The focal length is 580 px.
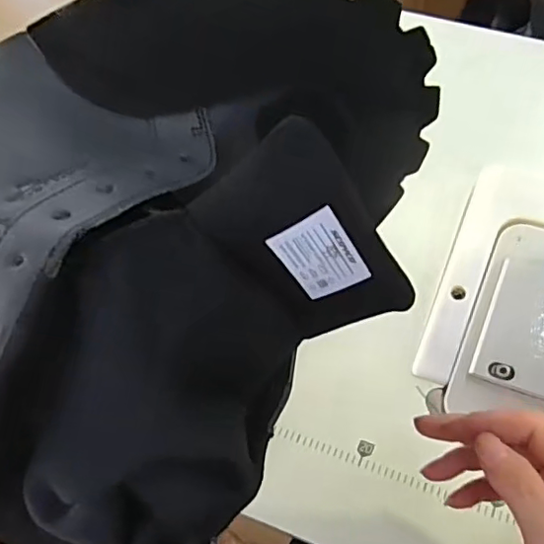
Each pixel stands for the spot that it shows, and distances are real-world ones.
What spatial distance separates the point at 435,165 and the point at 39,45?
1.083ft

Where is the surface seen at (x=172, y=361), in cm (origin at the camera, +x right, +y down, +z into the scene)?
(-3.6, 3.4, 22.2)

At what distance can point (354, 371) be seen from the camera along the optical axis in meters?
0.44

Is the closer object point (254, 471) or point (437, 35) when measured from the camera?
point (254, 471)

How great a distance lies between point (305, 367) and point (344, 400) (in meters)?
0.04

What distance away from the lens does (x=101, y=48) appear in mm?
282

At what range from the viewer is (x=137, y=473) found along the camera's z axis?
21.4 cm

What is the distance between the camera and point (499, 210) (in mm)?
462

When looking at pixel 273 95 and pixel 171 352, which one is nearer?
pixel 171 352

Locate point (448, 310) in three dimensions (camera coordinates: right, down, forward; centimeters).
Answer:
(14.1, 3.1, 44.2)

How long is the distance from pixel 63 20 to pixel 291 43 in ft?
0.32

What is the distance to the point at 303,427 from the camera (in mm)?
420

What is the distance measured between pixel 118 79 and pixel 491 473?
0.819 ft

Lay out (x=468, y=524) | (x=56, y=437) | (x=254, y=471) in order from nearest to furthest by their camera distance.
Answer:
(x=56, y=437) → (x=254, y=471) → (x=468, y=524)

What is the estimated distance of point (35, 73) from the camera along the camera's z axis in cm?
29.0

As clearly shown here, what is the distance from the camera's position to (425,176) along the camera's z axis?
51.3 cm

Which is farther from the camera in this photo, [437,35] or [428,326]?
[437,35]

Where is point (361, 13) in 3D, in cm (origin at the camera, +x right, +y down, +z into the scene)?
(4.3, -11.8, 27.5)

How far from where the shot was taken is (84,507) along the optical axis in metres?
0.21

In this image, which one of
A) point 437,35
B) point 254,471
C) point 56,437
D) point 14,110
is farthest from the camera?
point 437,35

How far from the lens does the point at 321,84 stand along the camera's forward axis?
0.29 metres

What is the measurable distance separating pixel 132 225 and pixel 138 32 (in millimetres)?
104
